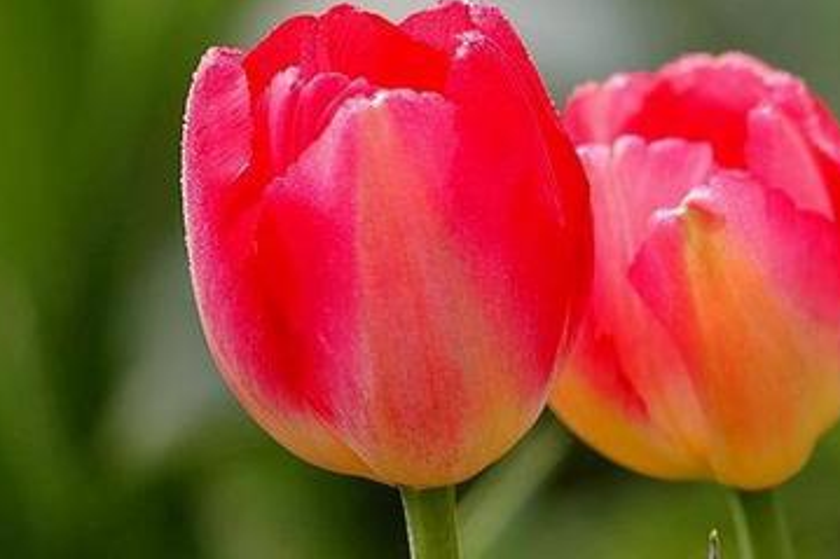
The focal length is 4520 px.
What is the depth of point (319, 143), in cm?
56.0
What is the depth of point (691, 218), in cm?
58.8
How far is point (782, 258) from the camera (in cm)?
59.7
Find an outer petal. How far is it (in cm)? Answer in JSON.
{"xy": [239, 265], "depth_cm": 55.7}
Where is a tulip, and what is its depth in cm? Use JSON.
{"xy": [384, 239], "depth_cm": 55.4}
